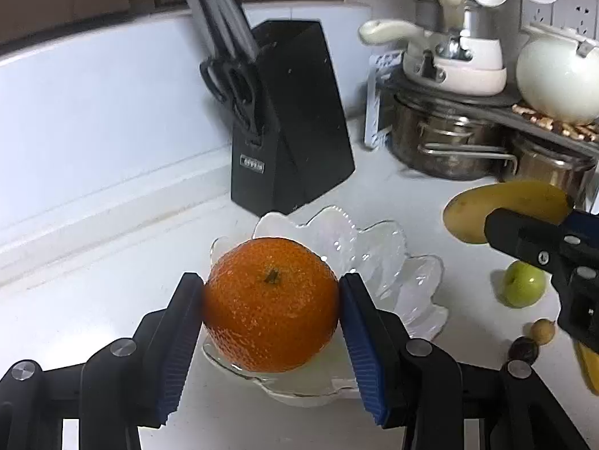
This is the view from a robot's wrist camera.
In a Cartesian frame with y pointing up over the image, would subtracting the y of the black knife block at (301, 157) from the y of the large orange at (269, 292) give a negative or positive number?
negative

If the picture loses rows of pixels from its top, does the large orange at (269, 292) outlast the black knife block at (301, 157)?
yes

